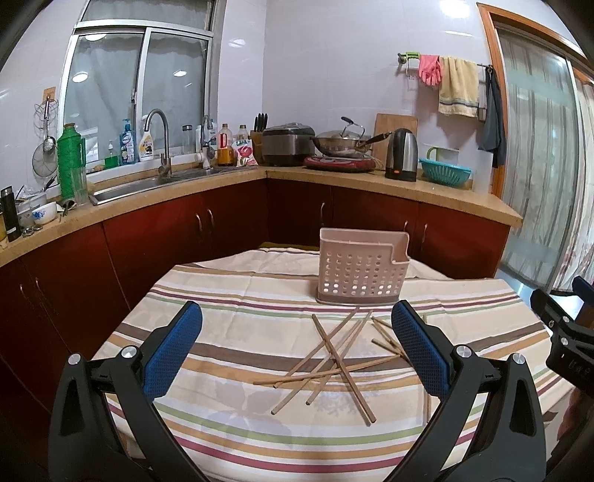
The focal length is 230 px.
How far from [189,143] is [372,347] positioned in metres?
1.473

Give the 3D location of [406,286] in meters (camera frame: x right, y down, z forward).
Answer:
(0.266, 0.115, 0.501)

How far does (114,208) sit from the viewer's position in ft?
1.727

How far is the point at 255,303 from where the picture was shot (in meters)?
0.457

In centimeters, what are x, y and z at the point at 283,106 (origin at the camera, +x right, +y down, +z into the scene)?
(-9.8, -100.2, 151.1)

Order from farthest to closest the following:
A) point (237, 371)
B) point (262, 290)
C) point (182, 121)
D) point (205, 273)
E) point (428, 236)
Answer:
point (182, 121)
point (428, 236)
point (205, 273)
point (262, 290)
point (237, 371)

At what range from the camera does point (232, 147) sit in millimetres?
1251

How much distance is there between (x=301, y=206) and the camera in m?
1.031

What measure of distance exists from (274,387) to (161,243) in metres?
0.649

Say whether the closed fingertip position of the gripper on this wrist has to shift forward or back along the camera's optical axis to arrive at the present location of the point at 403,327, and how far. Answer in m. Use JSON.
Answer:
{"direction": "back", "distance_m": 0.036}

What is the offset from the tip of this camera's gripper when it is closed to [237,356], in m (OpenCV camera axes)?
(-0.095, 0.156, 0.196)

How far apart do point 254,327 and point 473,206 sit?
74.4 cm

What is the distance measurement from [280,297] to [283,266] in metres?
0.152

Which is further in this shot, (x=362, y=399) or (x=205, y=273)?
(x=205, y=273)

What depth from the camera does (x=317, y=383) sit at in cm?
28.6

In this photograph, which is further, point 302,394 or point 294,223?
point 294,223

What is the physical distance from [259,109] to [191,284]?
159.2 cm

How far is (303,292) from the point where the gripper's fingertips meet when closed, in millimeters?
374

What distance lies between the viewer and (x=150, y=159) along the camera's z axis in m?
1.066

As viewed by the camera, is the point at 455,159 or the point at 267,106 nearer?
the point at 455,159

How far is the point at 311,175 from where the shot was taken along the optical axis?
937mm

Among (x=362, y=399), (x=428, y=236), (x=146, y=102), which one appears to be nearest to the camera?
(x=362, y=399)

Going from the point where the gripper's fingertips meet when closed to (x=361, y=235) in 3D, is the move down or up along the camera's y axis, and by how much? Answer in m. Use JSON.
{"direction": "up", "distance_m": 0.042}

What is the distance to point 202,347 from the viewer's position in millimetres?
336

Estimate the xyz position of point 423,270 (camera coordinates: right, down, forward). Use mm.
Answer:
(381, 93, 610)

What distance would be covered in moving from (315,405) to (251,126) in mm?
1482

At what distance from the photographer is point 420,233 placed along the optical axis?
74.5 centimetres
